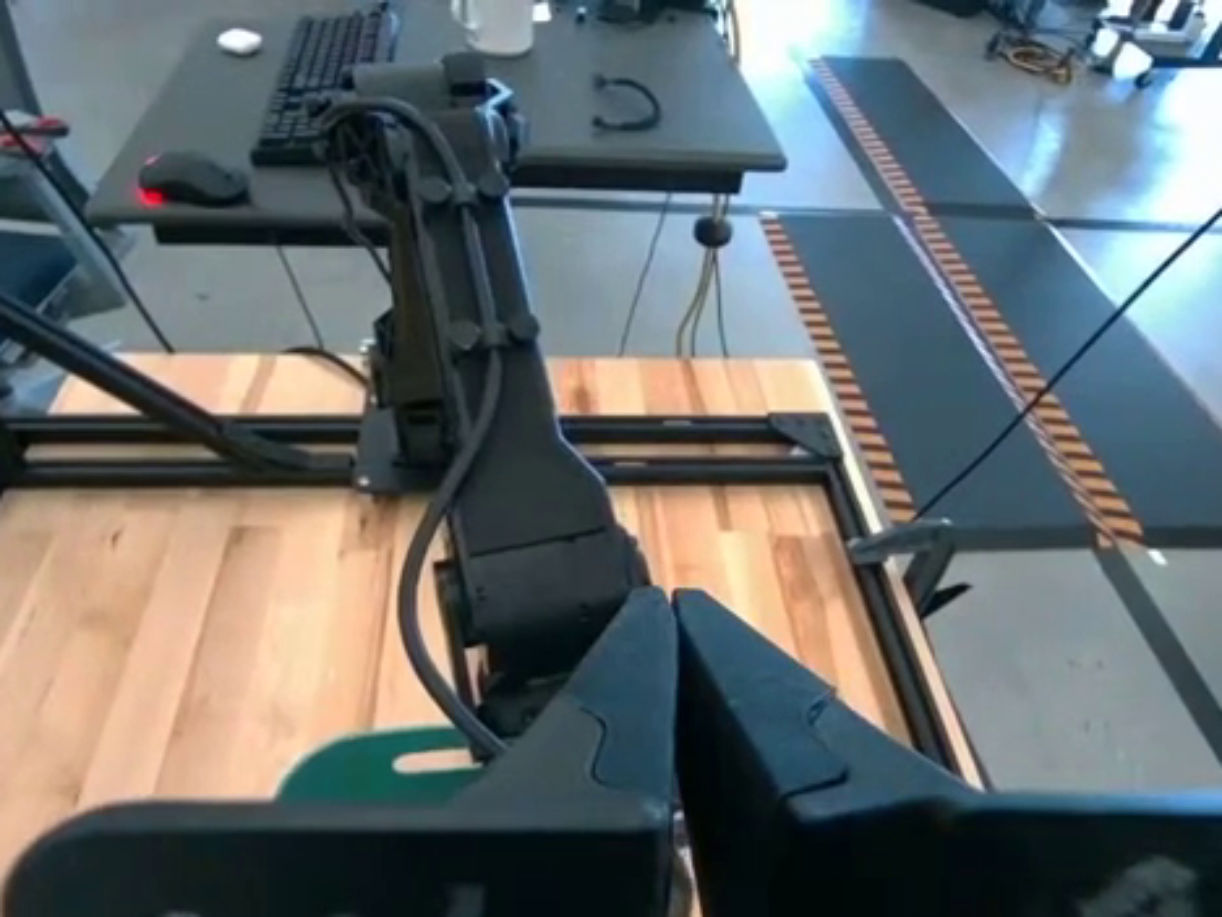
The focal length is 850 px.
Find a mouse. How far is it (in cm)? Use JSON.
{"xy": [186, 178], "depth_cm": 95.3}
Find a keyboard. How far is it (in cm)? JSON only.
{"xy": [348, 40], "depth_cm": 121.4}
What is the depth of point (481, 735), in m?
0.31
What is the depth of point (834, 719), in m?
0.07
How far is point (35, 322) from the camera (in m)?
0.61
